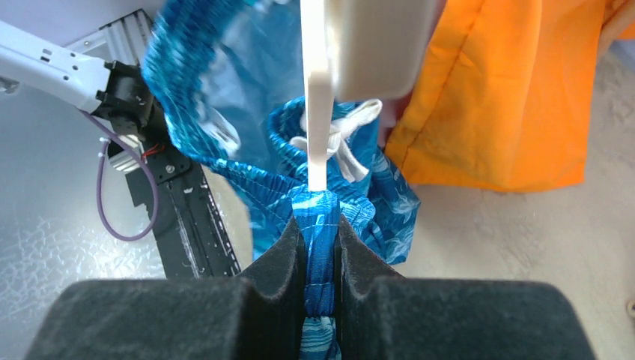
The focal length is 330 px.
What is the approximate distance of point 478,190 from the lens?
1.619 ft

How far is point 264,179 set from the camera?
0.597 ft

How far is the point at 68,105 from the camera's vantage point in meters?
0.62

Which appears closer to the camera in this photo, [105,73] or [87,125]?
[105,73]

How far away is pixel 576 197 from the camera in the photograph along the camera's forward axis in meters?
0.47

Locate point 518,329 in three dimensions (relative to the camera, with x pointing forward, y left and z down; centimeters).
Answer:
(3.1, -1.9, 1.4)

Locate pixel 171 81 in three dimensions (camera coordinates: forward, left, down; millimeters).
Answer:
(201, 95, -65)

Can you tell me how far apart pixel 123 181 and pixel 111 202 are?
0.126 feet

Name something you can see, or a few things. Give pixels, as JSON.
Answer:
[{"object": "gathered waistband", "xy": [386, 202]}, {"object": "hanger", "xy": [317, 112]}]

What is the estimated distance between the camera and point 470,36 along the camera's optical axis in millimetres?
210

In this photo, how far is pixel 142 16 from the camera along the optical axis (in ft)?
2.21

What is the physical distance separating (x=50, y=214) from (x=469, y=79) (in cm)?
67.7

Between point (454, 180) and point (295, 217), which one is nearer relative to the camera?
point (295, 217)

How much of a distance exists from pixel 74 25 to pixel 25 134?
24.2 cm

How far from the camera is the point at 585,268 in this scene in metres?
0.45

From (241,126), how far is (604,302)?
0.52 m

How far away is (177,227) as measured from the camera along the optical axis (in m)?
0.53

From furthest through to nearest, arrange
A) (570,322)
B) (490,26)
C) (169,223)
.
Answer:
1. (169,223)
2. (490,26)
3. (570,322)
